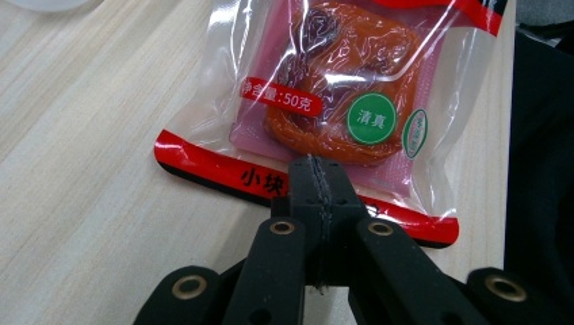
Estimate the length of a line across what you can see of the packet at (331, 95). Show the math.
True span ≈ 12.4 cm
Edge pixels: (202, 69), (465, 123)
Apparent span = √((465 − 202)² + (123 − 69)²) = 268 px
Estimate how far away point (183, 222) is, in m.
0.106
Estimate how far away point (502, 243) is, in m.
0.118
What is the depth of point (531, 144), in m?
0.218
